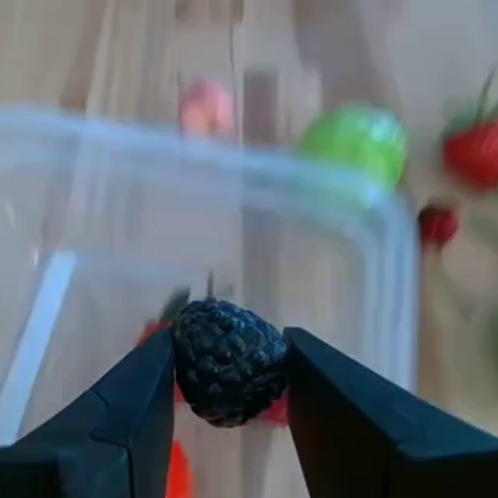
The red cherry @ (438,219) has a depth from the camera of 22.7 centimetres.
A gripper closing on the red cherry @ (438,219) needs an opening of about 1.8 centimetres.
